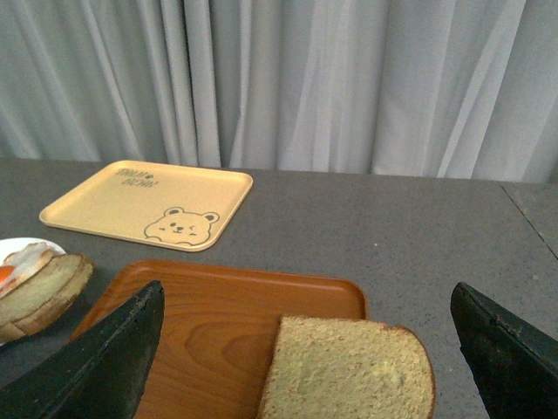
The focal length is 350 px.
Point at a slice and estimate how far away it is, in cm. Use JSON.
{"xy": [349, 367], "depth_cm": 31.5}
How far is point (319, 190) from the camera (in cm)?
63.5
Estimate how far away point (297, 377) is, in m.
0.314
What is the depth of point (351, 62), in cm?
57.7
